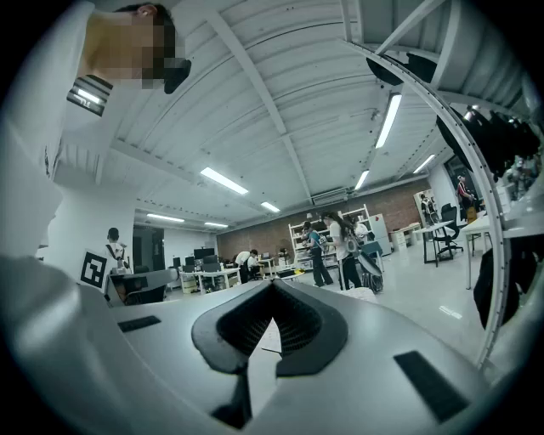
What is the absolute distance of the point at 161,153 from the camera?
5.570 ft

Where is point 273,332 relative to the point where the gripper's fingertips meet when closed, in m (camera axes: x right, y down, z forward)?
(0.015, 0.581, 0.459)

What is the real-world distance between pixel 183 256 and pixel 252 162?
4.624 meters

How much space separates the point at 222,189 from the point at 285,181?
171.6cm

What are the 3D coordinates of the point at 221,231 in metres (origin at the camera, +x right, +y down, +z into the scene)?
(-2.186, 0.602, 5.316)

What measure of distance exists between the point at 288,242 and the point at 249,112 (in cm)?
422.8

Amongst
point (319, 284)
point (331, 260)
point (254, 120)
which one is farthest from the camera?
point (331, 260)

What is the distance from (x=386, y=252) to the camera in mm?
3389

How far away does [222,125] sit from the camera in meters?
1.609

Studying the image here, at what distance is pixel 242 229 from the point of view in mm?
5271

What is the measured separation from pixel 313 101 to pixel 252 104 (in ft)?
2.889

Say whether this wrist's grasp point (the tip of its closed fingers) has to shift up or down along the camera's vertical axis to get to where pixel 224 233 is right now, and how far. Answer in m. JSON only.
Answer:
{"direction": "down", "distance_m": 0.622}

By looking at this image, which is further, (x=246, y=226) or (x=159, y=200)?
(x=246, y=226)

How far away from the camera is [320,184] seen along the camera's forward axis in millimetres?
4004

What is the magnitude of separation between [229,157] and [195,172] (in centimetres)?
87.3

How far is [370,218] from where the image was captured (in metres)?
3.868

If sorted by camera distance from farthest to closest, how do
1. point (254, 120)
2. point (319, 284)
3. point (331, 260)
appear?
point (331, 260) → point (319, 284) → point (254, 120)

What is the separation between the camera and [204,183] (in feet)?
8.994

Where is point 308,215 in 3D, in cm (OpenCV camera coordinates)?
(142.4, -8.9, 492.2)

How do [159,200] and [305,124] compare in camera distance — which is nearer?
[305,124]

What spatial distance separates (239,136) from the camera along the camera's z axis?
74.05 inches

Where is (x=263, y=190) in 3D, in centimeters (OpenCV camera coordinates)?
(-23.8, -80.5, 376.7)

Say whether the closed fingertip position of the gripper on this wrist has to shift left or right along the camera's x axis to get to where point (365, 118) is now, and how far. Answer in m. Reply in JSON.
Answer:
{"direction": "right", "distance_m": 1.684}

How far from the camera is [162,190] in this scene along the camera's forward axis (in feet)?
8.920

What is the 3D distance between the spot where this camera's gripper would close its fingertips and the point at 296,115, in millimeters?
2279

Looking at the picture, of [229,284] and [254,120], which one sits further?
[229,284]

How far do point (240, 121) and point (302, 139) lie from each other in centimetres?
118.6
